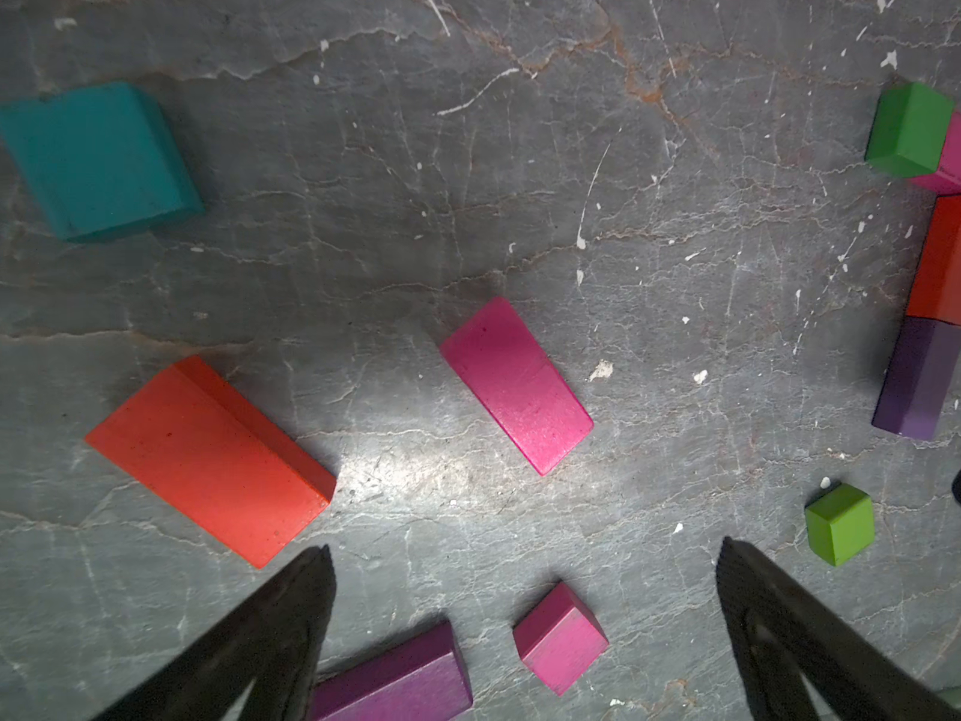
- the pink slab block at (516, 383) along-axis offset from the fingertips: 62 mm
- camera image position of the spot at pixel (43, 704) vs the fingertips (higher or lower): lower
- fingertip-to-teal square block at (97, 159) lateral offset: left: 108 mm
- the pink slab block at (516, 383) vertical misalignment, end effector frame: up: 11 mm
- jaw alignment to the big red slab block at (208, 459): left: 95 mm; up: 6 mm
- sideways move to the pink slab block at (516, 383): left: 3 mm
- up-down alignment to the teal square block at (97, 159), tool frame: up: 81 mm
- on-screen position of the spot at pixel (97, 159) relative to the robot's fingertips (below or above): above
